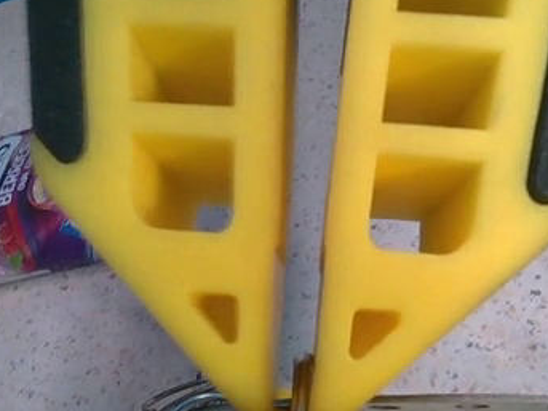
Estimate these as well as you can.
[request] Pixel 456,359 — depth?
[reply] approx. 23.8 cm
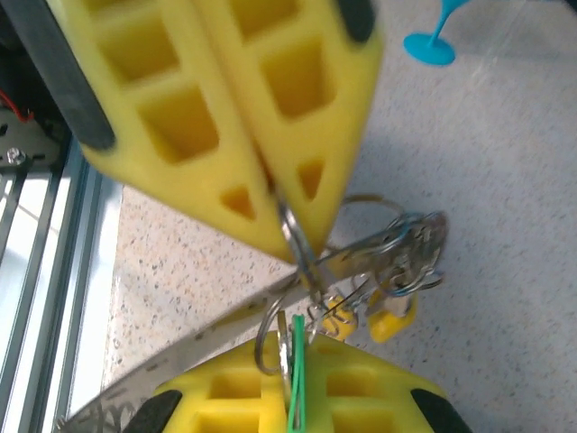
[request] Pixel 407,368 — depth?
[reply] approx. 26.6 cm
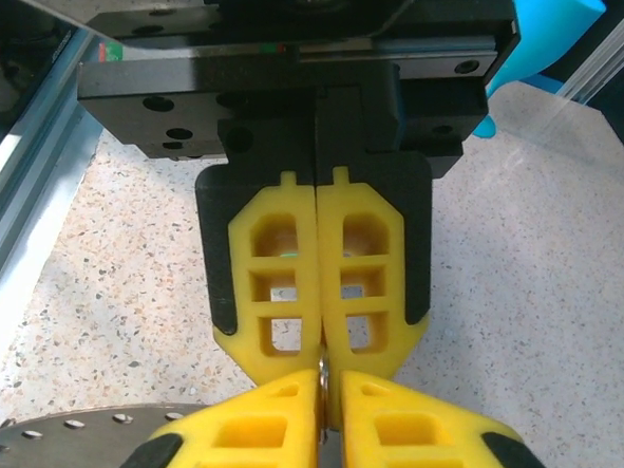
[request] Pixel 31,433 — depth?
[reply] approx. 9.7 cm
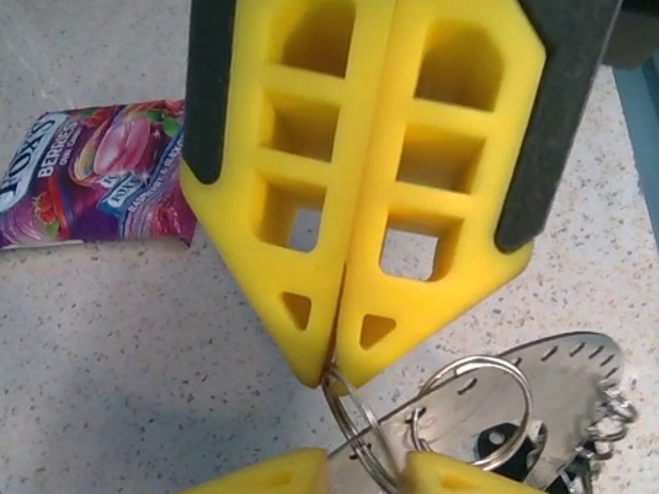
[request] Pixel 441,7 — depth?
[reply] approx. 6.9 cm
